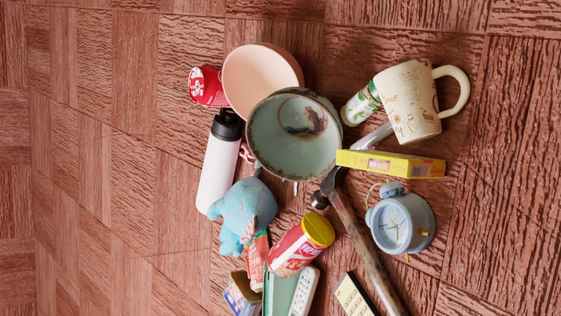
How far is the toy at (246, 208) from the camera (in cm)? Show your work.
Edges: (218, 250), (276, 200)
Real span across the line of sight ≈ 14.9 cm
Span in the image = √((276 - 218)² + (250 - 200)²) = 77 px
Focal length ≈ 620 px
Distance = focal length · real span / span in the image = 620 · 14.9 / 77 = 120.0 cm
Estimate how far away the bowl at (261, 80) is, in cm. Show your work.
Edges: (227, 100), (296, 59)
Real span across the line of sight ≈ 14.1 cm
Span in the image = √((296 - 227)² + (100 - 59)²) = 80 px
Distance = focal length · real span / span in the image = 620 · 14.1 / 80 = 109.3 cm
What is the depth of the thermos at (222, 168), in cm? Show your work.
Edges: (227, 108), (205, 215)
Real span across the line of sight ≈ 22.7 cm
Span in the image = √((227 - 205)² + (215 - 108)²) = 109 px
Distance = focal length · real span / span in the image = 620 · 22.7 / 109 = 129.1 cm
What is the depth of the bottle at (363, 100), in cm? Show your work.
Edges: (343, 122), (377, 91)
Real span across the line of sight ≈ 7.0 cm
Span in the image = √((377 - 343)² + (122 - 91)²) = 46 px
Distance = focal length · real span / span in the image = 620 · 7.0 / 46 = 94.3 cm
